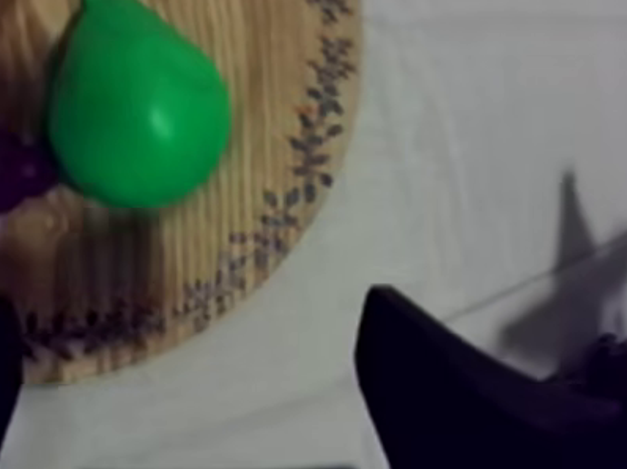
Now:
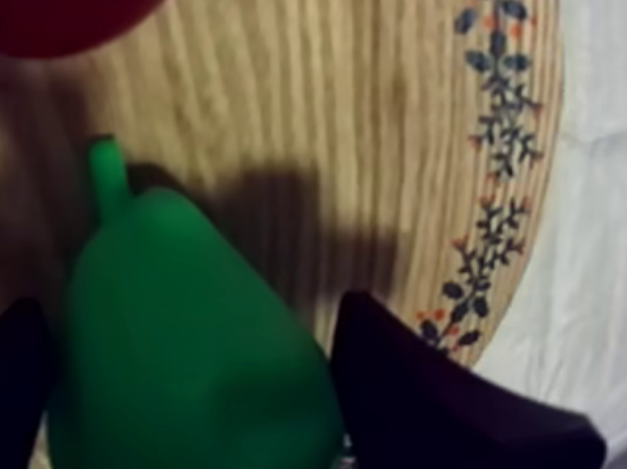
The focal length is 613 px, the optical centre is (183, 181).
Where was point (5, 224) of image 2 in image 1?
[50, 29]
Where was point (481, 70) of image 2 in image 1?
out of view
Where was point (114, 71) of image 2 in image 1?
out of view
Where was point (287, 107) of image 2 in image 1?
out of view
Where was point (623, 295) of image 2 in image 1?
[453, 142]
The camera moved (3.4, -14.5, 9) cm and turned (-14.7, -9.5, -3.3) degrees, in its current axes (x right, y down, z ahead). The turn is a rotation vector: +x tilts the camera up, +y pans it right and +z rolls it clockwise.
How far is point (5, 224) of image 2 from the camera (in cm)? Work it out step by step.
In image 1: (50, 29)
Lens distortion: too large to triangulate
Depth ≈ 15.0 cm
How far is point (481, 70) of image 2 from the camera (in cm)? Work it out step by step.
In image 1: out of view, so can't triangulate
Depth ≈ 15.2 cm
